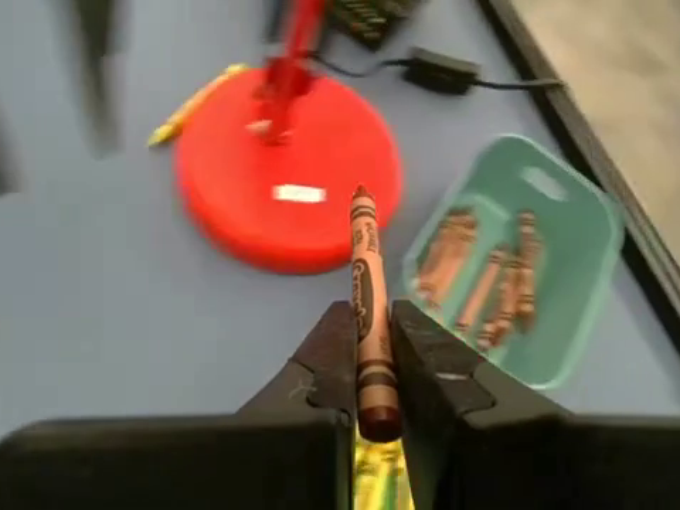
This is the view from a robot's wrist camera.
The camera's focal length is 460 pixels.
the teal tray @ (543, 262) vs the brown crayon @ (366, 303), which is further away teal tray
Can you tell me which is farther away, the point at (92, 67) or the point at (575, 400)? point at (575, 400)
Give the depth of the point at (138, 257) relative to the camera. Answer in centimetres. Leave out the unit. 26.4
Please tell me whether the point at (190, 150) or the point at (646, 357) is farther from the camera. point at (646, 357)
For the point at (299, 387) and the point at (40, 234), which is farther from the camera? point at (40, 234)
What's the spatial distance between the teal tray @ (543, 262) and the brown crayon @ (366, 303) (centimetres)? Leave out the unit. 27.3
